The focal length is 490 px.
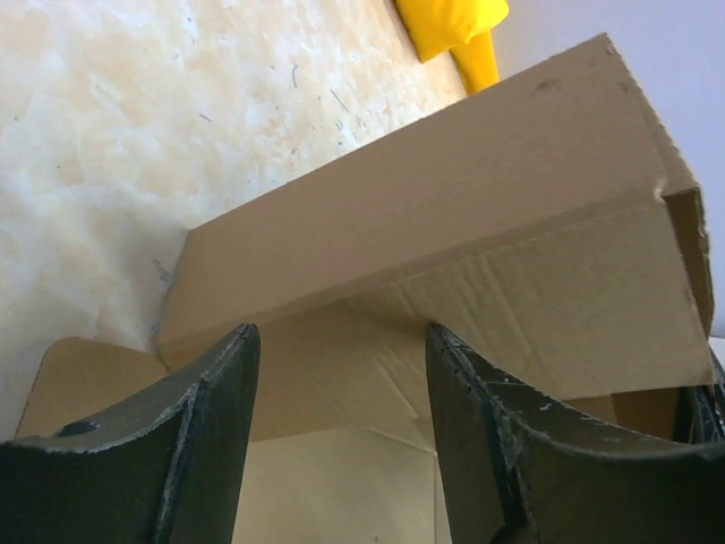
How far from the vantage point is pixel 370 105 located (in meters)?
0.427

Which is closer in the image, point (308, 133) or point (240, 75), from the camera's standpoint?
point (240, 75)

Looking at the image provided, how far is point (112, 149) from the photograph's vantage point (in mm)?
201

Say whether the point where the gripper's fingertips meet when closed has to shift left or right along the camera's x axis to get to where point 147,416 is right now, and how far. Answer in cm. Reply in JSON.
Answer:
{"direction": "left", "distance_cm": 2.8}

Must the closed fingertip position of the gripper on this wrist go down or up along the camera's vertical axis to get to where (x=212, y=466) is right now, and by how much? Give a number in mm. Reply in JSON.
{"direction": "down", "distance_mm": 18}

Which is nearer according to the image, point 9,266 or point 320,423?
point 9,266

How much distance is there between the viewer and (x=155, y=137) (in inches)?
8.73

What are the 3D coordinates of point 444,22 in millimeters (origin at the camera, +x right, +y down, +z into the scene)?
(85, -260, 511)

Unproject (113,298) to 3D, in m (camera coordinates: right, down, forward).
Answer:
(-0.098, 0.010, 0.188)

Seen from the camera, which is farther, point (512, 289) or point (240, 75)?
point (240, 75)

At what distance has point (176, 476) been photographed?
72 mm

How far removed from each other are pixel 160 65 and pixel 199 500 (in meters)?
0.216

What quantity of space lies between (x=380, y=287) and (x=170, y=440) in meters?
0.080

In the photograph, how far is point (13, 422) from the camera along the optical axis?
5.88 inches

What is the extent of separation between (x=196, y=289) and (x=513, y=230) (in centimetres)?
12.9

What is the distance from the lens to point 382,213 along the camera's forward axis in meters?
0.157

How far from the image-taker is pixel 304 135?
1.076 feet

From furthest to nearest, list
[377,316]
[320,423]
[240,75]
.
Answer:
[240,75] > [320,423] > [377,316]

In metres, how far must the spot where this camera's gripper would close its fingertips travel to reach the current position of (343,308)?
0.008

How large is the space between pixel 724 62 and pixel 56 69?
77.9 cm

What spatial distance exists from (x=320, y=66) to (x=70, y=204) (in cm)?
24.0

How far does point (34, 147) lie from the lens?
174mm

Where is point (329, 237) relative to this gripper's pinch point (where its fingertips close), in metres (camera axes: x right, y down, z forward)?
(-0.005, -0.031, 0.016)

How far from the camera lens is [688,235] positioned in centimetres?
12.1

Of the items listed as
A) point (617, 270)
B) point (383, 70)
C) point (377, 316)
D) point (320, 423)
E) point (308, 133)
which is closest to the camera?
point (617, 270)

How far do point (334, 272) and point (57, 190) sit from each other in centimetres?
11.3

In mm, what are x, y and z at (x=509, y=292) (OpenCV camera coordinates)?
(39, 6, 134)
